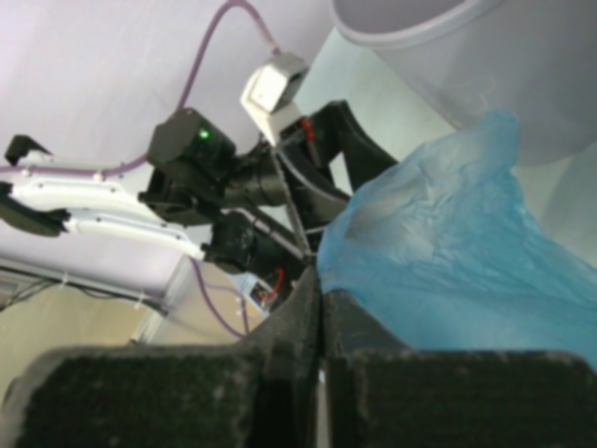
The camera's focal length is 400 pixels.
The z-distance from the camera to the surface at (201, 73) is 80.5 cm.
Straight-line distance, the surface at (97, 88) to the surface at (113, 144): 10.0 cm.
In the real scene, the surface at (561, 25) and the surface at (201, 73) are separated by 66.4 cm, point to point.
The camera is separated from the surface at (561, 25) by 28.7 cm.
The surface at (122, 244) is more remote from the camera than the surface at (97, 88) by 11.8 cm.
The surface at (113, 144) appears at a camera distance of 76.1 cm.
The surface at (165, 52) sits 75.3 cm from the camera.
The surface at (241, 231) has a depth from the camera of 61.8 cm.
